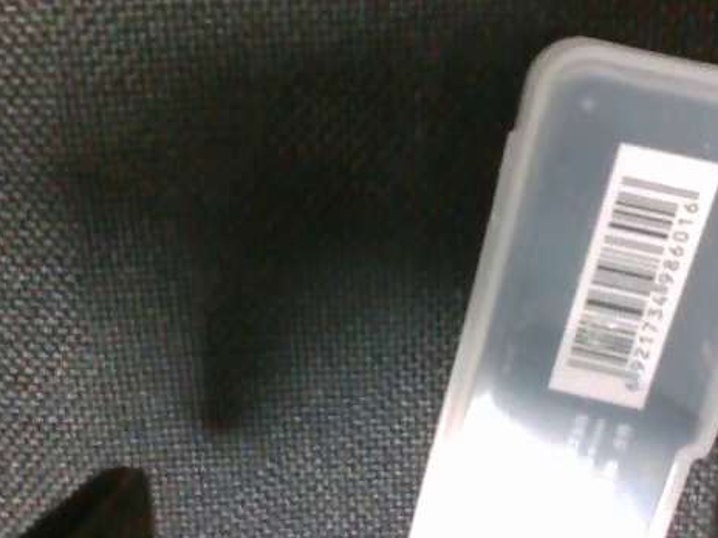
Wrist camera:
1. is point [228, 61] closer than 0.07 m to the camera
No.
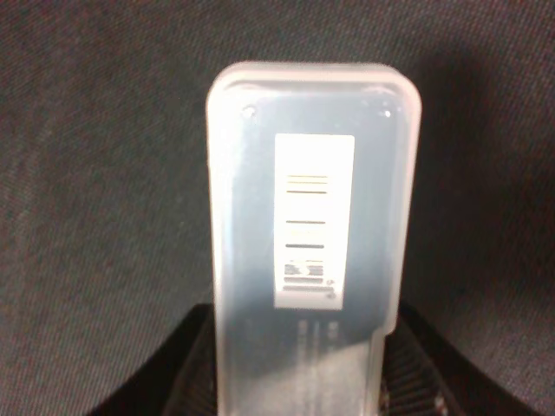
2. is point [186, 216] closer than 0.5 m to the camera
Yes.
